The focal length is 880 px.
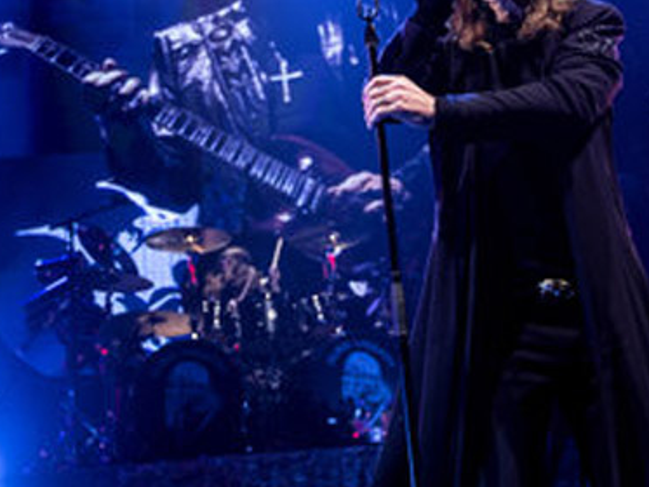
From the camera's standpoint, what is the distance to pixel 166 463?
4.69 metres

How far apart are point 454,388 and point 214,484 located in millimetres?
3255

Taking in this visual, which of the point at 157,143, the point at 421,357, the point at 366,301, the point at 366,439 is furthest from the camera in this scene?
the point at 157,143

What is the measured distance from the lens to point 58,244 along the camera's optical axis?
7.65 metres

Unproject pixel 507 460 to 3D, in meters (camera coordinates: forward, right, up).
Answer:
(1.61, 0.34, -0.41)

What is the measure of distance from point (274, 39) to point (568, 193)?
6545 millimetres

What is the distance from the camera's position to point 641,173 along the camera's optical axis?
725cm

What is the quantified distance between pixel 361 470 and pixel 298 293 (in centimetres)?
213

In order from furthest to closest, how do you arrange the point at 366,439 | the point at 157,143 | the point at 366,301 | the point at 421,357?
the point at 157,143 > the point at 366,301 > the point at 366,439 > the point at 421,357

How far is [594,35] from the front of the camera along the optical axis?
5.92 ft

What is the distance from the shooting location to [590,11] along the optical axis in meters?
1.86

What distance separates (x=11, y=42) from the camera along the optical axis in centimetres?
777

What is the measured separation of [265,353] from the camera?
18.9 ft

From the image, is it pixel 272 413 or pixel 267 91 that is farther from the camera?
pixel 267 91

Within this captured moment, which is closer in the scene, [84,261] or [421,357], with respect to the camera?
[421,357]

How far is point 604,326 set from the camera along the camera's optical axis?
62.3 inches

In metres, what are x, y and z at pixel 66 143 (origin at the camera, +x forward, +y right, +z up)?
(7.82, -2.14, 0.82)

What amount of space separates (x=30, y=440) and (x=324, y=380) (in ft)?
8.02

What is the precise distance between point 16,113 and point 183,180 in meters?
1.62

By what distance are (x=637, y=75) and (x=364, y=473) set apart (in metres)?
4.81

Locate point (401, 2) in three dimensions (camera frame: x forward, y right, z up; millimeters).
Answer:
(8207, 720, 2180)

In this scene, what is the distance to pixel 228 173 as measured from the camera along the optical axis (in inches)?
289

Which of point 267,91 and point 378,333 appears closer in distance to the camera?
point 378,333
